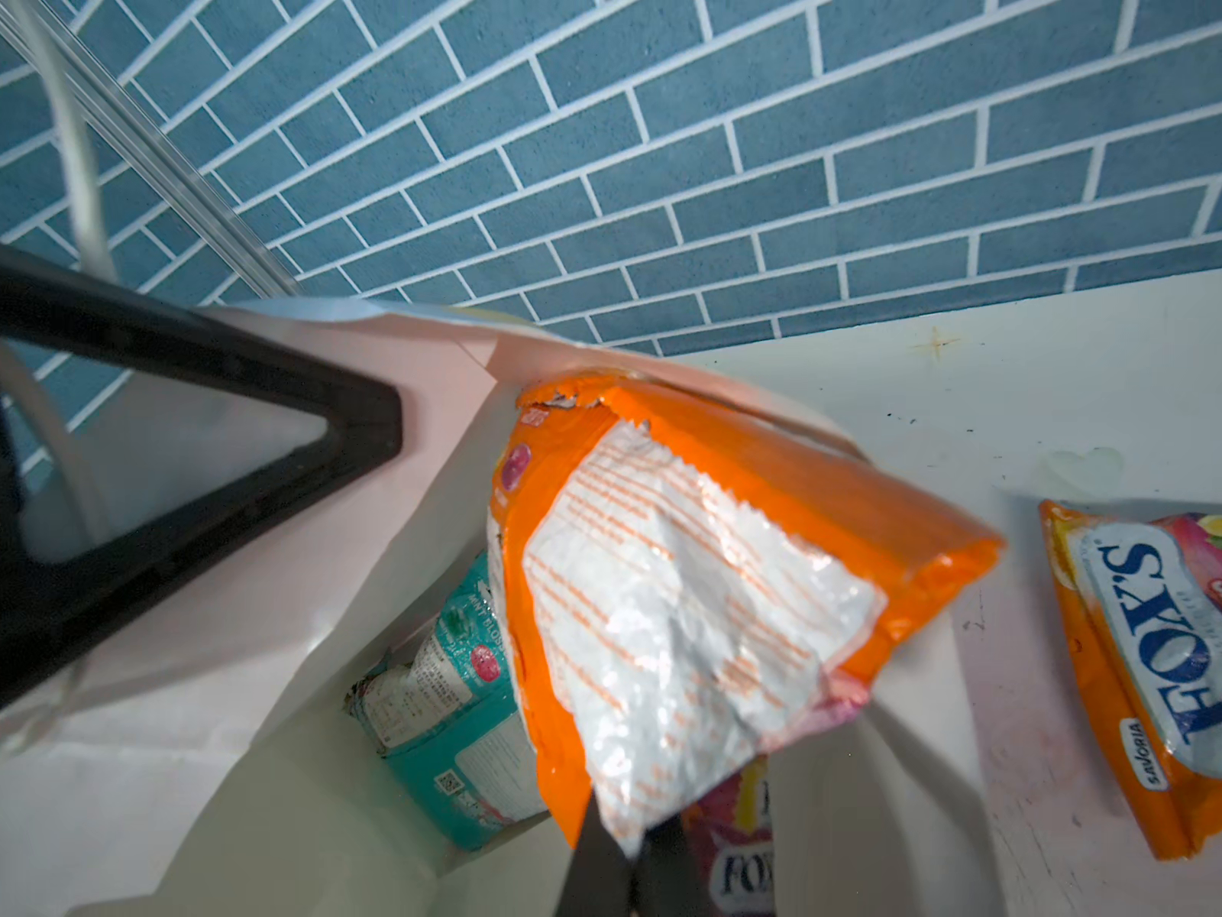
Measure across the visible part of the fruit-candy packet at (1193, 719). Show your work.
Actual size ≈ 12.9 cm
Edges: (1193, 513), (1193, 854)
Apparent size = 854 − 513 = 341 px
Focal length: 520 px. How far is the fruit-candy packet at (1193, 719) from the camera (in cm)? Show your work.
Depth = focal length × actual size / apparent size = 520 × 12.9 / 341 = 19.7 cm
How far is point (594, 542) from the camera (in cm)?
8.1
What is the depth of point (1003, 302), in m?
0.416
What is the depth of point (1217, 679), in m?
0.186
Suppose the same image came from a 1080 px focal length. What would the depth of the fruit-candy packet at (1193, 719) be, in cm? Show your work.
Depth = focal length × actual size / apparent size = 1080 × 12.9 / 341 = 40.9 cm
